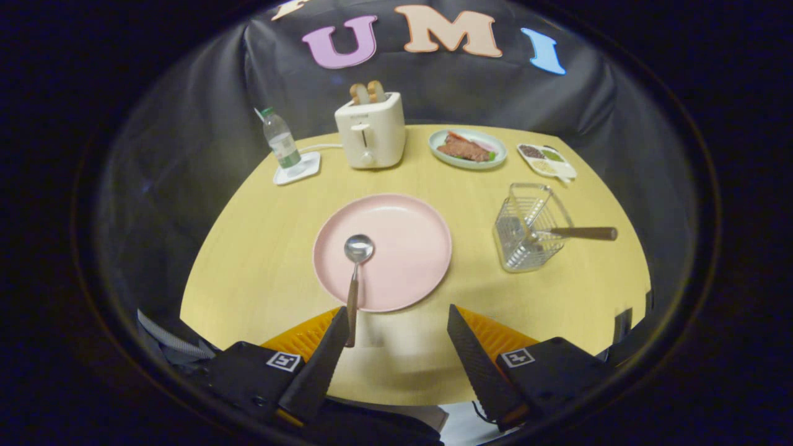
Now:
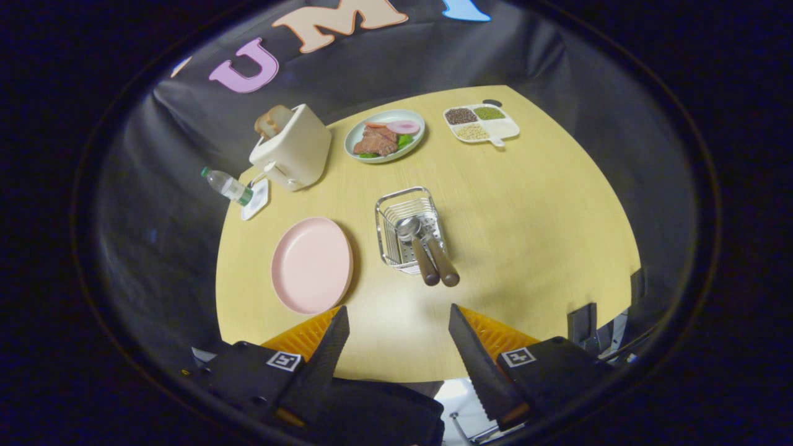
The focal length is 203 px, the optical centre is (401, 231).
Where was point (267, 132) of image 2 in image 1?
[361, 99]
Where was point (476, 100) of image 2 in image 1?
[538, 143]
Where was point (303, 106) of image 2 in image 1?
[398, 94]
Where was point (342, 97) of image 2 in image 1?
[418, 105]
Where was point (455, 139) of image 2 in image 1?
[530, 167]
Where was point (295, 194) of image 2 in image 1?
[357, 172]
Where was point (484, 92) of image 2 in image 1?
[542, 138]
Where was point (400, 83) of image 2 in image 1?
[473, 110]
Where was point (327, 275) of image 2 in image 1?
[402, 262]
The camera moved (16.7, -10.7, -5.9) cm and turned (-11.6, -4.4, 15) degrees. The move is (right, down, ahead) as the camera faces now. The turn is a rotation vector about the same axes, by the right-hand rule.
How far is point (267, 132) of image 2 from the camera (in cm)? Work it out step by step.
Match in image 1: (361, 99)
Lens distortion: too large to triangulate
Estimated depth ≈ 36.2 cm
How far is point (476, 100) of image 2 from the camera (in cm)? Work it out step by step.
Match in image 1: (538, 143)
Lens distortion: too large to triangulate
Estimated depth ≈ 45.8 cm
